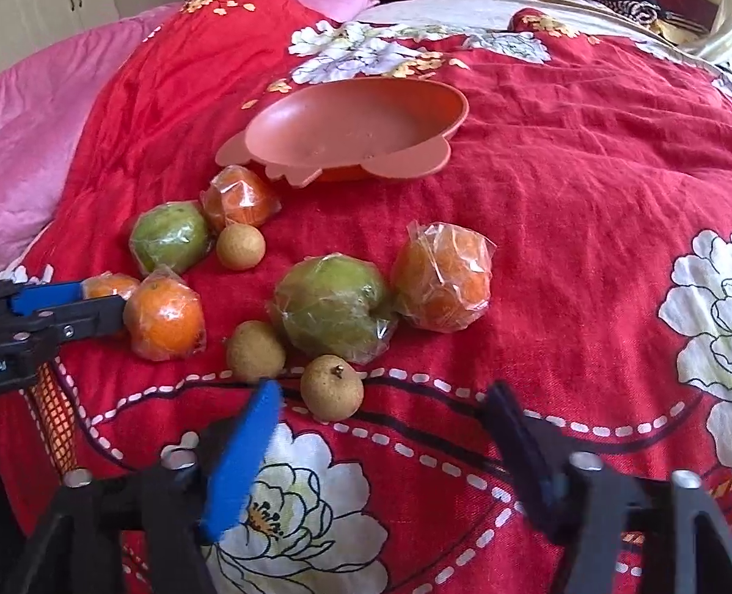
### How far is the spot at pixel (x=439, y=269) from where the picture was taken? I need it in centimeters.
12.5

### How far is the small brown fruit at (x=332, y=385) from where the picture was taken? I need it in centimeters.
12.9

### How far is the spot at pixel (x=556, y=20) from where the picture was taken? I need it in centimeters.
36.0

### How far is the spot at pixel (x=316, y=393) from where the picture was taken? I need it in centimeters.
12.9

